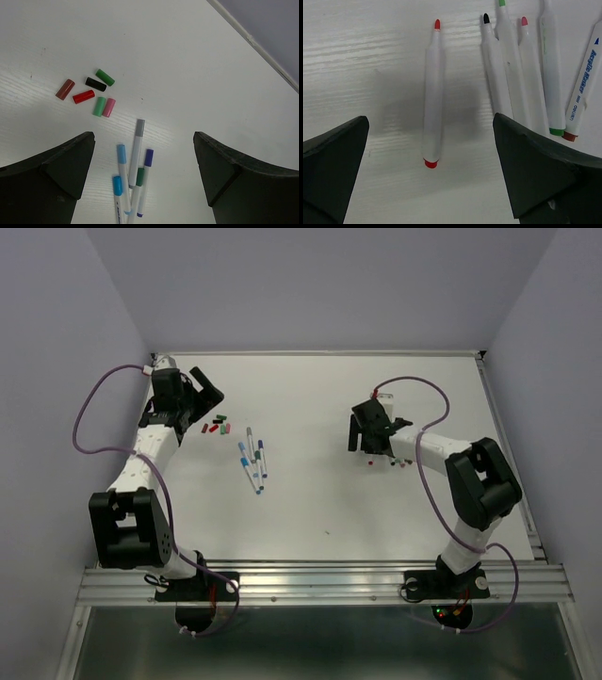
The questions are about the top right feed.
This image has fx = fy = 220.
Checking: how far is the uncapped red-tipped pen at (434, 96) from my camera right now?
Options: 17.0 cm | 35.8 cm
17.0 cm
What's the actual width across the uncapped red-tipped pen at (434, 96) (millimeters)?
15 mm
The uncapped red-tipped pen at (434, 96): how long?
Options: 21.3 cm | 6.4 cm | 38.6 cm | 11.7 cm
11.7 cm
